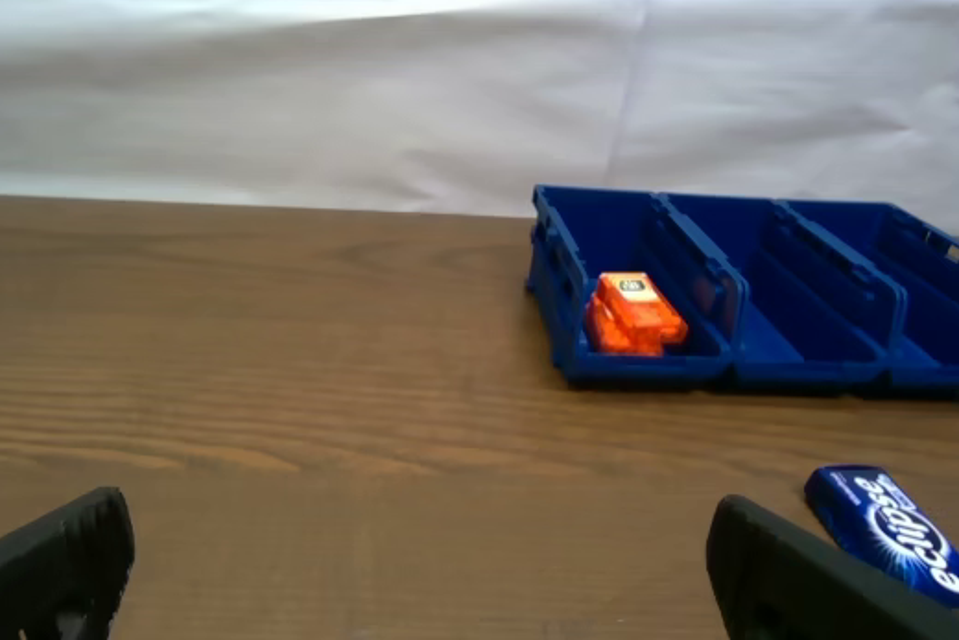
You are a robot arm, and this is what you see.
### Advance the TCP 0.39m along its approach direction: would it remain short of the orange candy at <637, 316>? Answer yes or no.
No.

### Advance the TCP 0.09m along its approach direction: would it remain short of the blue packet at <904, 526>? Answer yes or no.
Yes.

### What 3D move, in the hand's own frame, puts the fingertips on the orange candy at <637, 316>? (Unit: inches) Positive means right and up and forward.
(5.1, -3.9, 10.9)

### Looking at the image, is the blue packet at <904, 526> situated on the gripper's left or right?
right

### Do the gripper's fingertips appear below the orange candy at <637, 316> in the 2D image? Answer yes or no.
Yes.

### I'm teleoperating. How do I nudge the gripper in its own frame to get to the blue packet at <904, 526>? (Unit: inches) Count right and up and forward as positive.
(8.7, -5.4, 5.7)

